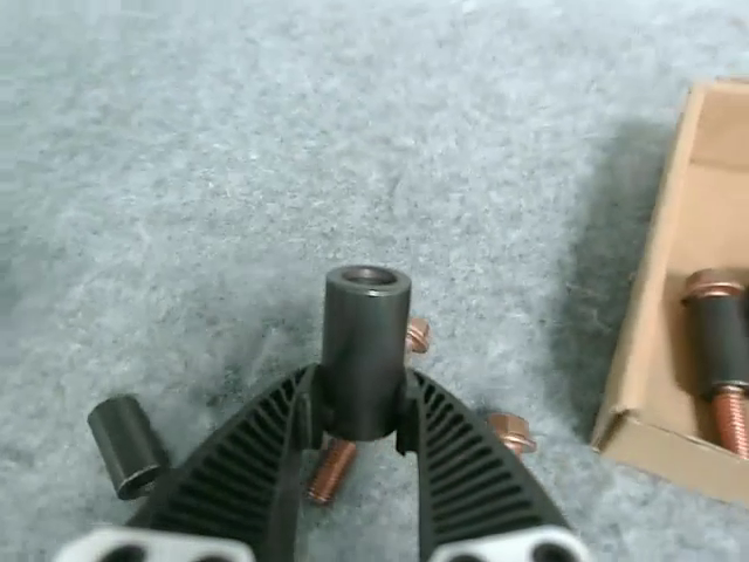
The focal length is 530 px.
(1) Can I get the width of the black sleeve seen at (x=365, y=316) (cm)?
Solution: 1.9 cm
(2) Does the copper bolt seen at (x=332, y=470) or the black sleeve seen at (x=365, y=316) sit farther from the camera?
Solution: I'd go with the copper bolt.
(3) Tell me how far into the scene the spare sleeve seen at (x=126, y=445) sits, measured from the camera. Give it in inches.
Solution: It's roughly 7.3 in from the lens.
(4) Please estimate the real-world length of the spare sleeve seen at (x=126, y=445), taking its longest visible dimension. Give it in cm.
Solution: It's about 3.5 cm long.
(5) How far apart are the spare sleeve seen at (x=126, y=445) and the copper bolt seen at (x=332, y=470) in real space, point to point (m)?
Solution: Approximately 0.073 m.
